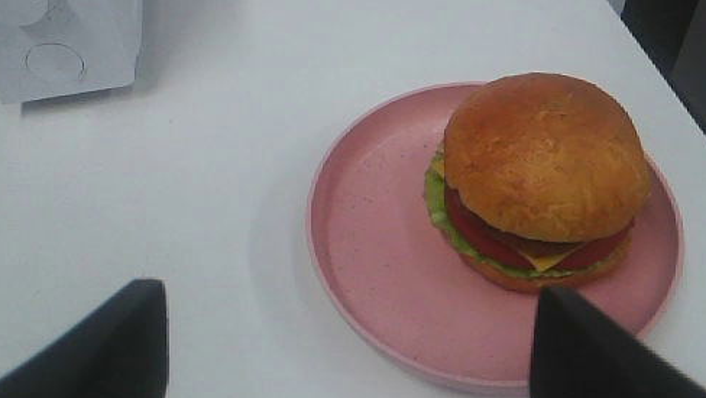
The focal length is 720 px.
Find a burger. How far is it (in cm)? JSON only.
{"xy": [538, 172], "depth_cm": 34.3}
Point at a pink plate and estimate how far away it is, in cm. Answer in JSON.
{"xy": [401, 287], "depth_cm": 40.0}
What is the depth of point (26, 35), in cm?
46.4
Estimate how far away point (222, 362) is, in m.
0.381
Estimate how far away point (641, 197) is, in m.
0.355
